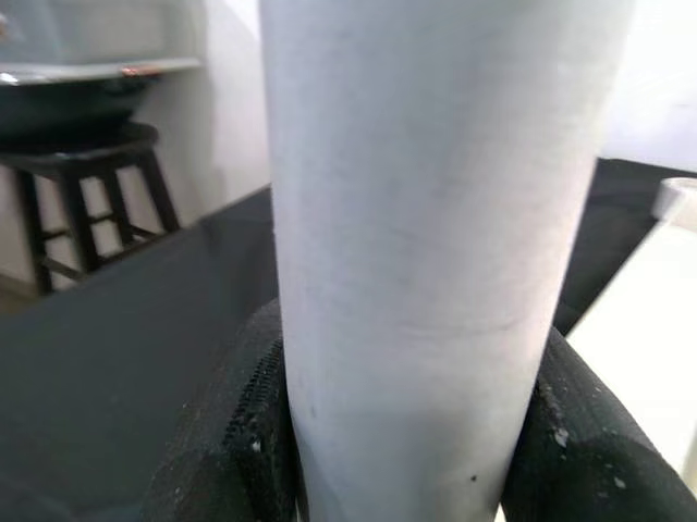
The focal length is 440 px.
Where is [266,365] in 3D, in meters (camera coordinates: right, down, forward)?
(-0.012, 0.016, 0.066)

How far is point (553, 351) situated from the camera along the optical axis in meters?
0.068

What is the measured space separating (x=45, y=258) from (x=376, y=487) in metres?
1.136

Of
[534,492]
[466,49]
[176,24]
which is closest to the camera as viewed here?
[466,49]

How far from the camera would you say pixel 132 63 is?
0.835 meters

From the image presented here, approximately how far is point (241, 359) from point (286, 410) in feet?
0.034

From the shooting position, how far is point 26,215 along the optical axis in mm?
921

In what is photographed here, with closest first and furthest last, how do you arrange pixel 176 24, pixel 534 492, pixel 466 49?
pixel 466 49
pixel 534 492
pixel 176 24

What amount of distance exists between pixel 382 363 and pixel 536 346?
20mm

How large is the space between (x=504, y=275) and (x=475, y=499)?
1.40 inches

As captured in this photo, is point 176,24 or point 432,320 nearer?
point 432,320

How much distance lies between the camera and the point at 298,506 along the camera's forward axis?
7.2 centimetres

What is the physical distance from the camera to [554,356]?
0.067 m

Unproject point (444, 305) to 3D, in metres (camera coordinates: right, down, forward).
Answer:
(0.011, 0.006, 0.050)

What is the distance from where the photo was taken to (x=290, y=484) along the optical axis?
0.068 m

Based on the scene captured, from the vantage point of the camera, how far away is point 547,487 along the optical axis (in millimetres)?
61

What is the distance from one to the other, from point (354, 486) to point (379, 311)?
0.093 feet

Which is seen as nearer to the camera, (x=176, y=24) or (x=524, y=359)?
(x=524, y=359)

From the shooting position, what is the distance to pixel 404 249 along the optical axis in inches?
1.92

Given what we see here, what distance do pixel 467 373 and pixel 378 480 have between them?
20 millimetres

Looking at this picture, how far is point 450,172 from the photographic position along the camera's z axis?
0.047m

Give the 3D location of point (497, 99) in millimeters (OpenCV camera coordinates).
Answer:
(15, -16, 46)
